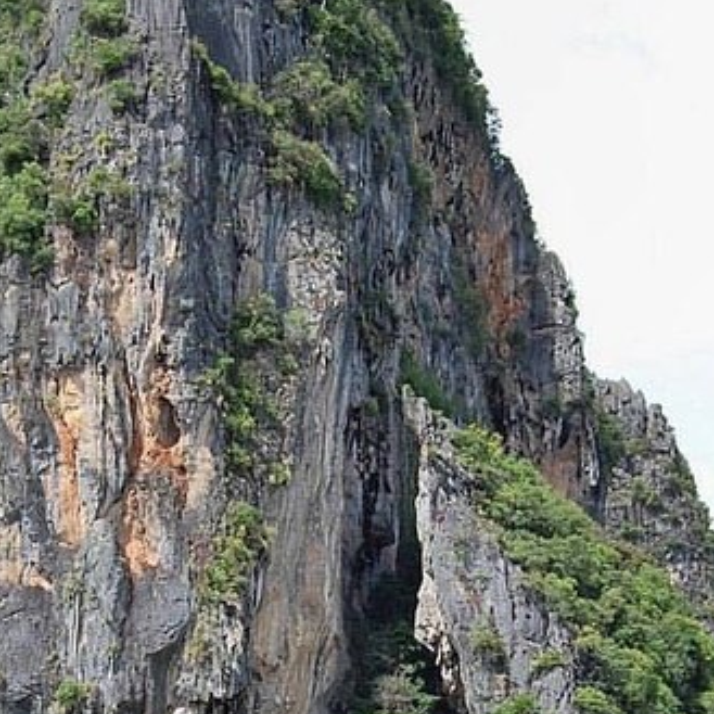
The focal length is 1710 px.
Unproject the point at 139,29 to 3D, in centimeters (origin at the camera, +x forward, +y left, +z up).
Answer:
(4311, 550, 832)

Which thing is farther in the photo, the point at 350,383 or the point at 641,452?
the point at 641,452

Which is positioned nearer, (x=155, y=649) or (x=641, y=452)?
(x=155, y=649)

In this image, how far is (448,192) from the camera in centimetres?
6035

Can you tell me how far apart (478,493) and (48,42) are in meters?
16.3

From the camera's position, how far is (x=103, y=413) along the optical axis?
130ft

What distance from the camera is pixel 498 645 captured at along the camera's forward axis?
134ft

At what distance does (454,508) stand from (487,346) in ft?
56.2

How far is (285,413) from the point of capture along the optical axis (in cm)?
4200

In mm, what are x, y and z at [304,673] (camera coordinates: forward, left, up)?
(41377, 1259, -7622)

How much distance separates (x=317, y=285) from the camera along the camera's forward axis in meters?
43.9

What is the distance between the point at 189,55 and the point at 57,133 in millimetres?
3883

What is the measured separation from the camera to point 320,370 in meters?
43.1

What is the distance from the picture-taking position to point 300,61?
47.5 metres

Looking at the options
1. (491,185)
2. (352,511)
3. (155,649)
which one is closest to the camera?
(155,649)

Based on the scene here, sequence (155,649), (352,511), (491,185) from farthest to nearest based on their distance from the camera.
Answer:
(491,185) → (352,511) → (155,649)

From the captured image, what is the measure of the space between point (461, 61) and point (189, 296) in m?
24.3

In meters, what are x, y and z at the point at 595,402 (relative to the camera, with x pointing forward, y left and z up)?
(67.11, -9.25, -1.76)

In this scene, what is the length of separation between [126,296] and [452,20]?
81.8ft

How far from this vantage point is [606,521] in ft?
215

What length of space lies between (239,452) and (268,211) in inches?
272

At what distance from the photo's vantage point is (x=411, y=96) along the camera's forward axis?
187 ft

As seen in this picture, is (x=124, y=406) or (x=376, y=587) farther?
(x=376, y=587)
